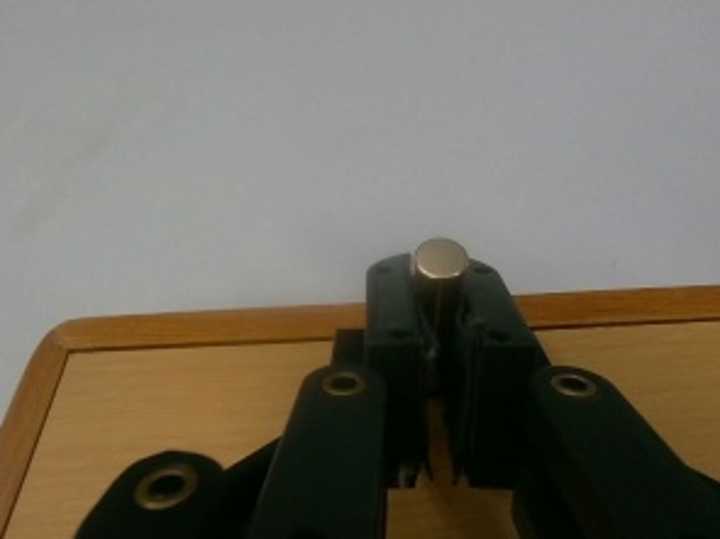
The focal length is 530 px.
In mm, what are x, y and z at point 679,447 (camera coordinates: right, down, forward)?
(51, 28, 82)

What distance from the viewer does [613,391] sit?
0.067 metres

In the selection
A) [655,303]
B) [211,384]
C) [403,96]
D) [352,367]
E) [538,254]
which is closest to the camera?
[352,367]

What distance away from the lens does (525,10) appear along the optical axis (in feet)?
0.776

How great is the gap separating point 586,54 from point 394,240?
0.125 meters

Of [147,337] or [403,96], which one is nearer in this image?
[147,337]

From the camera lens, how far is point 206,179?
18.2 centimetres

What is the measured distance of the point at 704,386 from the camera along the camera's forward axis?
0.293 feet

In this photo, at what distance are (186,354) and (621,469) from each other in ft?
0.276

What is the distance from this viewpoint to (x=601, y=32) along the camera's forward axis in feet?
0.728

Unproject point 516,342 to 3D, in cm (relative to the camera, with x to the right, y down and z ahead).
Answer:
(2.1, 1.0, 7.2)

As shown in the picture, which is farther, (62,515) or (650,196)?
(650,196)

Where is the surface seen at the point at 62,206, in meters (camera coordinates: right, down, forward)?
(-0.099, -0.021, 0.179)

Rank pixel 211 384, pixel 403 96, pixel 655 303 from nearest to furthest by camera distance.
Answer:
pixel 211 384 < pixel 655 303 < pixel 403 96

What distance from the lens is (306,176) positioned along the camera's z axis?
17.9 centimetres

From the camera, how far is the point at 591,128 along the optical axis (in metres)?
0.185

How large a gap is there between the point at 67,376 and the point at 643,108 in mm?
199

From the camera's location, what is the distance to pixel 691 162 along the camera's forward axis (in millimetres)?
171

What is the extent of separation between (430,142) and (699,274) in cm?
9.3

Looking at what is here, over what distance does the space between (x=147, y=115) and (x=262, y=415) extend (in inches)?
6.19

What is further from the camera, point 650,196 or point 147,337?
point 650,196

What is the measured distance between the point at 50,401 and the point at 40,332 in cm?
4.4

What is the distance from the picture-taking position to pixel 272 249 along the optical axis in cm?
16.0
